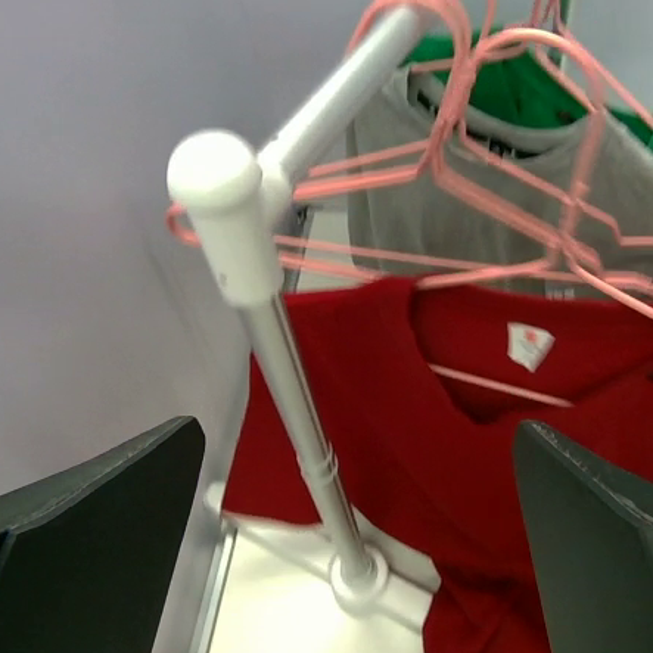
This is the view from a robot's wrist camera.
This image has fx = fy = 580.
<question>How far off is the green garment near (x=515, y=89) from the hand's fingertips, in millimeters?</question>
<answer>About 450 millimeters.</answer>
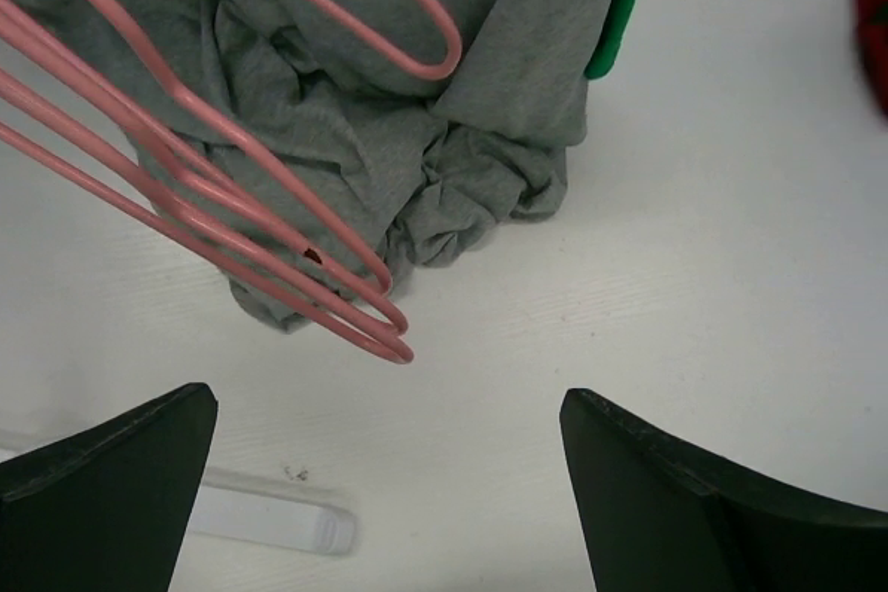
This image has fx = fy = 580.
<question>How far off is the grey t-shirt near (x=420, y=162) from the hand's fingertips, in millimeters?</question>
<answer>About 258 millimeters.</answer>
